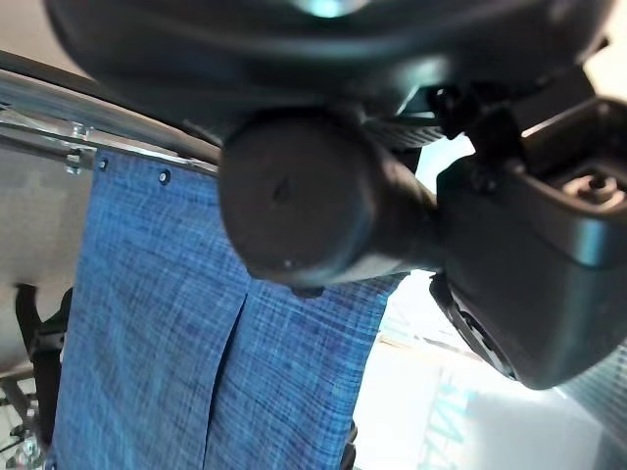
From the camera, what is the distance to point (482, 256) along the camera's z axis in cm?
6.9

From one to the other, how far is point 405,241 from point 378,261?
11mm

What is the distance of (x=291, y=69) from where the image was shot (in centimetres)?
4.5

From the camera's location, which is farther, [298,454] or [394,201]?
[298,454]

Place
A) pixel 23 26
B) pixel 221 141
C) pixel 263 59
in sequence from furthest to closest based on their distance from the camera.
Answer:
pixel 23 26 > pixel 221 141 > pixel 263 59

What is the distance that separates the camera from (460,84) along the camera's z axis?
55mm

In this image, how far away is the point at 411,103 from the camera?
0.07 metres

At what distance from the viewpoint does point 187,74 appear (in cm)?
4.5

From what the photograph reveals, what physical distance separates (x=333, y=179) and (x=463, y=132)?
0.04 m

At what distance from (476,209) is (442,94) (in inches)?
1.02

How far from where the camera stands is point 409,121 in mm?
77

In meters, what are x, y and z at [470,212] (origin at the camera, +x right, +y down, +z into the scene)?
(0.032, -0.008, 0.068)

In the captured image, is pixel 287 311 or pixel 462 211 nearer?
pixel 462 211

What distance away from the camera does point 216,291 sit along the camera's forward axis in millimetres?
184

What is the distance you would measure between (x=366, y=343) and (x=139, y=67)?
14.1 centimetres

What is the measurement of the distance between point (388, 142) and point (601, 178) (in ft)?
0.18

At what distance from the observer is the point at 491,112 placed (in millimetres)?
60

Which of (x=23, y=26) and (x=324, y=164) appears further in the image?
(x=23, y=26)

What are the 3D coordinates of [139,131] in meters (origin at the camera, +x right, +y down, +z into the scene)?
(-0.118, -0.072, 0.187)

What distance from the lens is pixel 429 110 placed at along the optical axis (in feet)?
0.23

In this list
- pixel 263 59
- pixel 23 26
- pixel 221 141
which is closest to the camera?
pixel 263 59

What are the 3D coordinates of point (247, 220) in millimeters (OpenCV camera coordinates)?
(-15, -5, 57)

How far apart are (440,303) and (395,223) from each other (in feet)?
0.14
